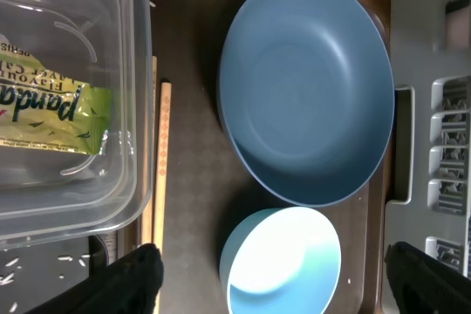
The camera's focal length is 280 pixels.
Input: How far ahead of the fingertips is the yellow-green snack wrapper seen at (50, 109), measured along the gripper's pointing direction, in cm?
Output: 8.7 centimetres
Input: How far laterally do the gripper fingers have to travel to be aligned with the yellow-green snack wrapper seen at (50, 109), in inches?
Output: left 5.1 inches
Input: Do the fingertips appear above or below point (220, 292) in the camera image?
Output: above
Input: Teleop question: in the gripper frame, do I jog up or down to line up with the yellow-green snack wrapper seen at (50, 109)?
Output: up
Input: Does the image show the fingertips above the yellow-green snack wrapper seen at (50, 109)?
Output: no
